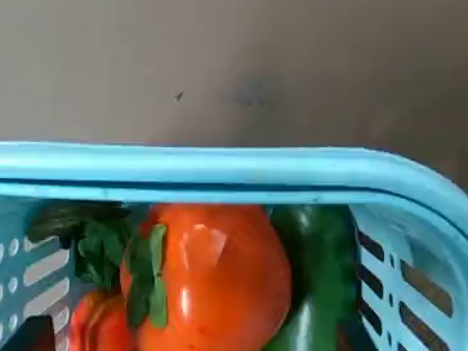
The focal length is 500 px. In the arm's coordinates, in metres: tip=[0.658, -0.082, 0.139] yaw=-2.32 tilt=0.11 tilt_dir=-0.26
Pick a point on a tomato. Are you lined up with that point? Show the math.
Tomato: pixel (226, 269)
Going straight down, the gripper lands at: (211, 281)
Error right in the picture ≈ 0.006 m
Error up in the picture ≈ 0.005 m
Picture right, in the arm's axes = (cos(yaw), sin(yaw)) = (cos(-2.32), sin(-2.32)) = (-0.681, -0.732)
Picture up, in the arm's axes = (-sin(yaw), cos(yaw)) = (0.732, -0.681)
Move = error right × picture right + error up × picture up = 0.006 × (-0.681, -0.732) + 0.005 × (0.732, -0.681) = (0.000, -0.008) m
Target = tip + move = (0.658, -0.082) + (0.000, -0.008) = (0.658, -0.090) m
Distance to move = √(0.000² + (-0.008)²) = 0.008 m
Lined up (within 0.02 m)? 0.008 < 0.02, so yes
